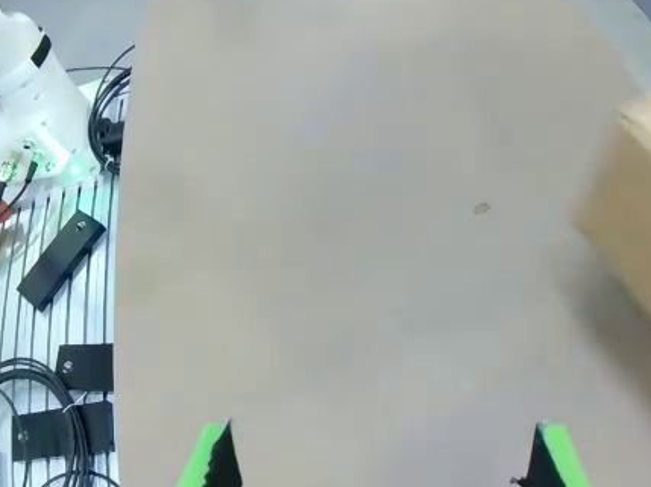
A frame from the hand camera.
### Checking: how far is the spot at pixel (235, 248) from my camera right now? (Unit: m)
It's 0.495 m away.

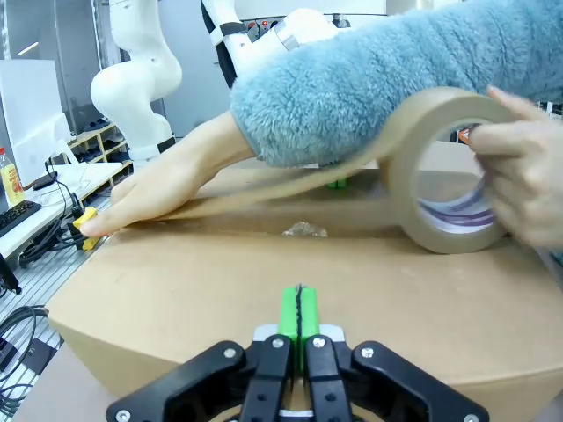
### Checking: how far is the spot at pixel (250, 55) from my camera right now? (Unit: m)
It's 0.459 m away.

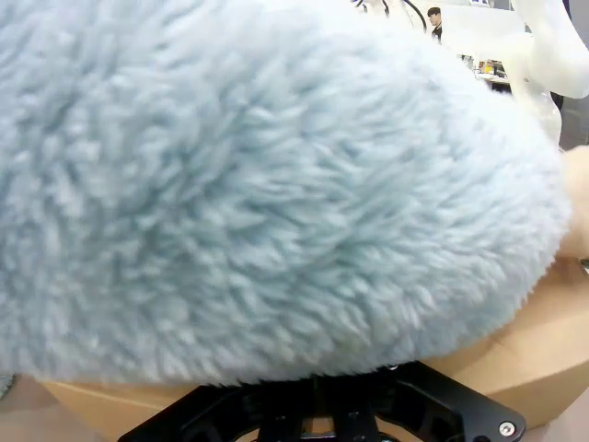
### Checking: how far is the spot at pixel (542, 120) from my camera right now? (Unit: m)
It's 0.502 m away.

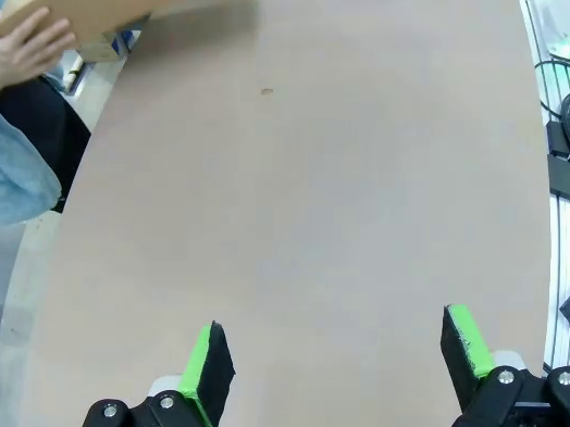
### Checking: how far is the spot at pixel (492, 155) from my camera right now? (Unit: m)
It's 0.409 m away.

